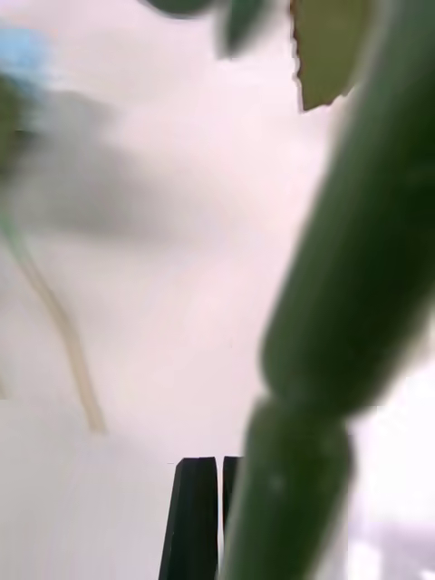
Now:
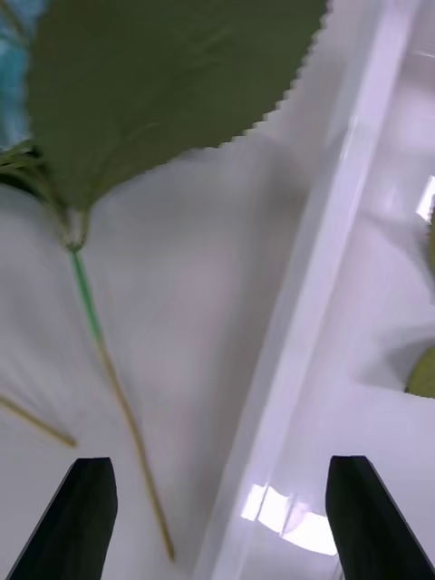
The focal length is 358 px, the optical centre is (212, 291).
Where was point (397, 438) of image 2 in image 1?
out of view
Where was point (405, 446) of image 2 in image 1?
out of view
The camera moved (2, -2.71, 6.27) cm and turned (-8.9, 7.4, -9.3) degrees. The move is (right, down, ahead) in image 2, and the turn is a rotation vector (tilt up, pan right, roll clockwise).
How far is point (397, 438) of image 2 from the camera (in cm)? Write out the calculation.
In image 1: out of view, so can't triangulate
Depth ≈ 18.0 cm
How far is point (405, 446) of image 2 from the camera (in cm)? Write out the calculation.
In image 1: out of view, so can't triangulate
Depth ≈ 17.9 cm
